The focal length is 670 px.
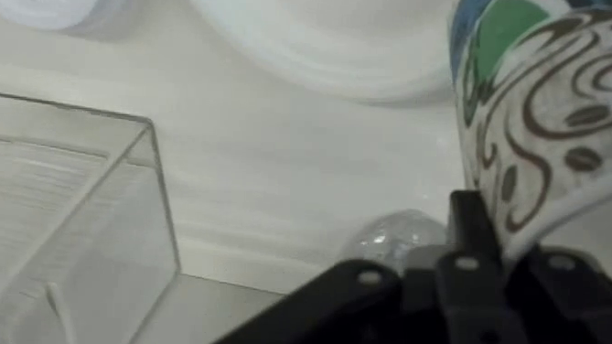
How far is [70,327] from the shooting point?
312mm

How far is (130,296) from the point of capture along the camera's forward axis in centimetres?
36.0

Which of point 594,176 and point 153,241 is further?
point 153,241

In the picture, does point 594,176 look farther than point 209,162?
No

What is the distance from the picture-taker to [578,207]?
0.118 m

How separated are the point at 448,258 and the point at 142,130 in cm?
24.0

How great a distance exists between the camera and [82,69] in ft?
1.097

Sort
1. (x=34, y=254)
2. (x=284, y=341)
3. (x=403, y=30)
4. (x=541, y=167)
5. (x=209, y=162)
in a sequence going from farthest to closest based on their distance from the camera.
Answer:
(x=209, y=162) > (x=34, y=254) > (x=403, y=30) > (x=541, y=167) > (x=284, y=341)

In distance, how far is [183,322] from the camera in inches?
15.20

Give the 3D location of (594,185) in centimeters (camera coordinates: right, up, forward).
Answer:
(5.2, -0.2, 11.8)

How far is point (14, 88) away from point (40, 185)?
2.38 inches

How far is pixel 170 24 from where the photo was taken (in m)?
0.303

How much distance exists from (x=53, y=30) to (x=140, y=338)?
17.2cm

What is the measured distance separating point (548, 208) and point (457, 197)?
0.126ft

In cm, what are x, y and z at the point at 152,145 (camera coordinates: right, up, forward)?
(-7.8, 1.4, 35.0)

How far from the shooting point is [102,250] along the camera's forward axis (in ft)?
1.059

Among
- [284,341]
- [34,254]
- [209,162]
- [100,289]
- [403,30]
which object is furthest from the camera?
[209,162]

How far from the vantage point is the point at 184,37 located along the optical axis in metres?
0.306

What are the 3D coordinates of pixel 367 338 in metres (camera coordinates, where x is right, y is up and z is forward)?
(0.011, -0.029, 0.116)

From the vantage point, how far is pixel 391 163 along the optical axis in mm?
316

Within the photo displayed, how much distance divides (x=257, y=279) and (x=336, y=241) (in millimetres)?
65

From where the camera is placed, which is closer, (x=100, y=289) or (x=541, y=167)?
(x=541, y=167)

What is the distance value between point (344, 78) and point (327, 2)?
1.26 inches
